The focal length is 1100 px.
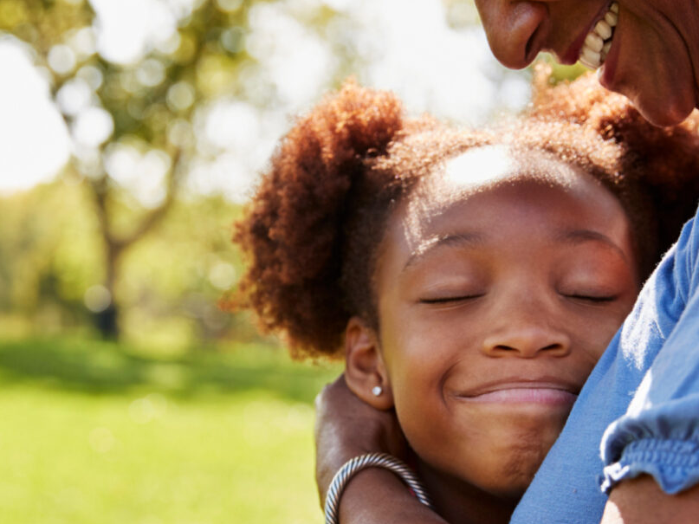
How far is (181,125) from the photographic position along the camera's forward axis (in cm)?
2414

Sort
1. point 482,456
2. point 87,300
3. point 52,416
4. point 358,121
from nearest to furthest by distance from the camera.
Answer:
point 482,456
point 358,121
point 52,416
point 87,300

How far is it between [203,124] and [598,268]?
24.0m

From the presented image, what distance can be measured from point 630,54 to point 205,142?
24.6m

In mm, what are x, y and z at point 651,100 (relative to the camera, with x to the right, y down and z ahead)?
(552, -296, 2018)

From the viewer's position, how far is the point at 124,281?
45.1m

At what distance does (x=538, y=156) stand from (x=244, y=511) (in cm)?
667

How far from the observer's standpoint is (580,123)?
2545 mm

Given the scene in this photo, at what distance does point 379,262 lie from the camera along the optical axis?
2.43 meters

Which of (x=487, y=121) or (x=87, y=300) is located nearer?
(x=487, y=121)

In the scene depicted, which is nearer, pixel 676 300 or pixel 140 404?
pixel 676 300

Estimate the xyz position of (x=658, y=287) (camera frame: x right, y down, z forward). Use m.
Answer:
(0.41, 0.03, 1.47)

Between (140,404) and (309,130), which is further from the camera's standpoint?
(140,404)

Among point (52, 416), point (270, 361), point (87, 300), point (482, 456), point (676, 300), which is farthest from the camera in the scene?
point (87, 300)

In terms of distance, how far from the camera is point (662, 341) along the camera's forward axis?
4.63ft

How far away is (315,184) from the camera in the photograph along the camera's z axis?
2.66 metres

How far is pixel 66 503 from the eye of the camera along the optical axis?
8.45 metres

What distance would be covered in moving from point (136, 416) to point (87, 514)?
4371 mm

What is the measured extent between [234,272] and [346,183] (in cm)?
2903

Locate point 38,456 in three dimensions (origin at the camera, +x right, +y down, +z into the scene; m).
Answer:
(-2.85, 1.77, 10.08)

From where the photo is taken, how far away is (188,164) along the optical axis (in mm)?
26045

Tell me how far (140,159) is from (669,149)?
79.8ft

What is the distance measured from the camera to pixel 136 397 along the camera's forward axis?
563 inches
